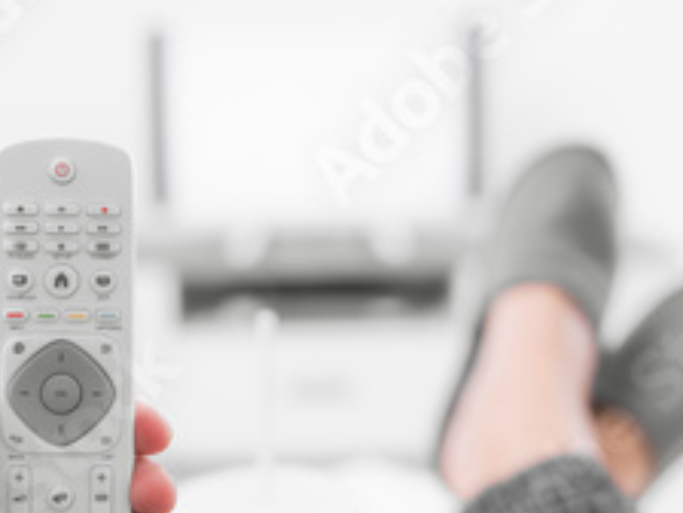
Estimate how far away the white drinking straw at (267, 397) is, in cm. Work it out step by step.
Endpoints: (267, 308), (267, 487)
True span ≈ 7.8 cm
Apparent span = 487 - 308 = 179 px
Focal length ≈ 1130 px
Distance = focal length × true span / apparent span = 1130 × 7.8 / 179 = 49.2 cm
